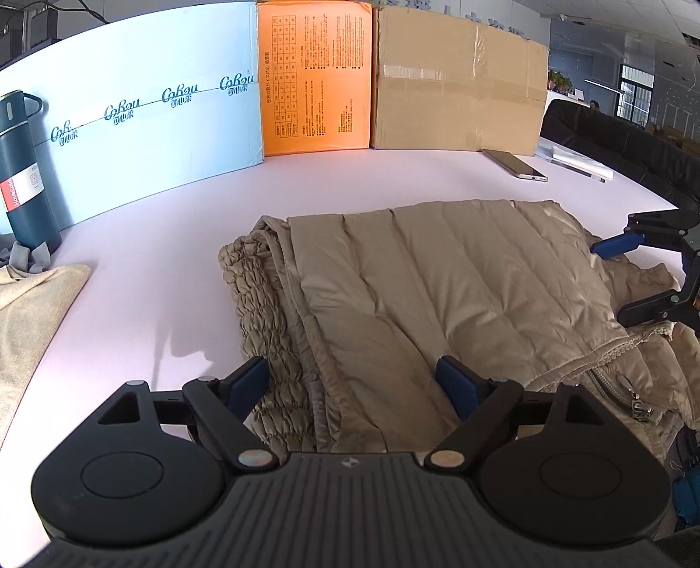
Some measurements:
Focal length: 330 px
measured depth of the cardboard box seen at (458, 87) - 52 cm
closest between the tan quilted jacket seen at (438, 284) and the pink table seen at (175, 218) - The tan quilted jacket
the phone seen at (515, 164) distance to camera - 54 cm
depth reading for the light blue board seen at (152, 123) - 36 cm
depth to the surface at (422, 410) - 13 cm
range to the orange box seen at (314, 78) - 47 cm
